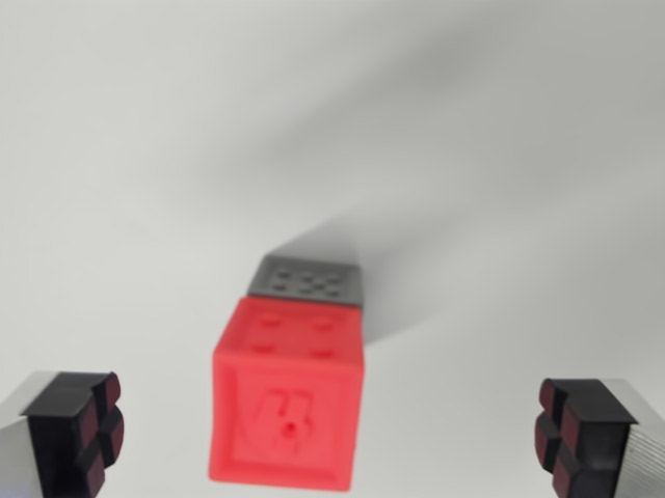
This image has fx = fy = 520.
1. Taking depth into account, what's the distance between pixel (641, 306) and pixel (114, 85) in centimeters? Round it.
30 cm
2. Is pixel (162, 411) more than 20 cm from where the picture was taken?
yes
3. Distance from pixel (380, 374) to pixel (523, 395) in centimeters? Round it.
8 cm
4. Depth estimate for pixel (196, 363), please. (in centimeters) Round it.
30 cm
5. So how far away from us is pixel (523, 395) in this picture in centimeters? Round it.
31 cm
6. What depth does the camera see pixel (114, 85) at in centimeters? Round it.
26 cm
